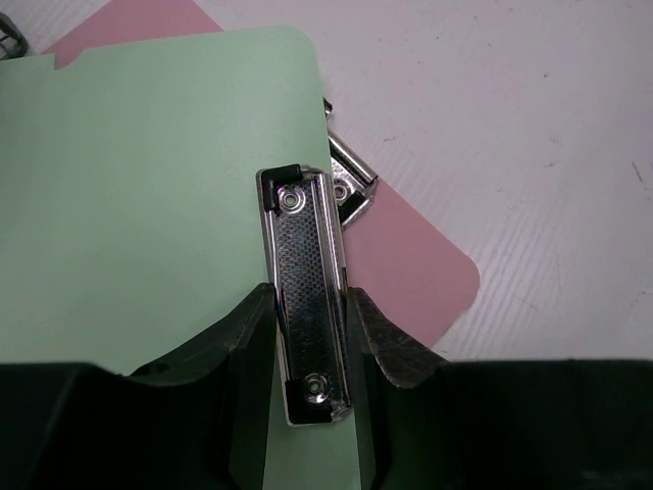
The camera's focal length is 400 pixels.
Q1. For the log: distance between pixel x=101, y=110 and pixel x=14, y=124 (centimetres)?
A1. 3.7

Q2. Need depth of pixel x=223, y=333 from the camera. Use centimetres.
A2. 9.7

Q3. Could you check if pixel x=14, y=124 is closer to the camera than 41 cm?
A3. Yes

